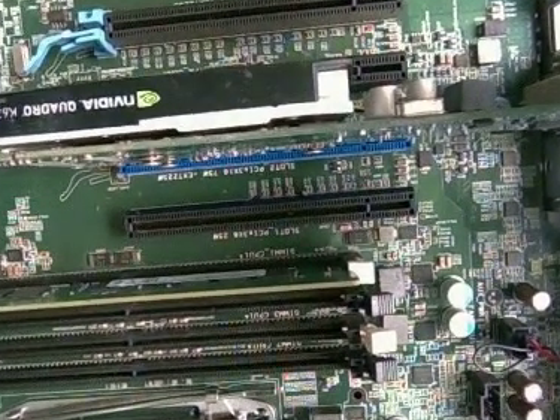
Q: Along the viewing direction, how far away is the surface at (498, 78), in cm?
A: ~19.4 centimeters
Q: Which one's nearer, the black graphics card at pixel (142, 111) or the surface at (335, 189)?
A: the black graphics card at pixel (142, 111)
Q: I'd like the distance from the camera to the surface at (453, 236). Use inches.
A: ~7.8 inches
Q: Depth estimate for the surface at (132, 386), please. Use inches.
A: ~7.8 inches
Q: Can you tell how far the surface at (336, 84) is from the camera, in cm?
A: ~12.7 centimeters
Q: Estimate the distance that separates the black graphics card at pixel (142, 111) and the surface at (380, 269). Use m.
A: ~0.101 meters
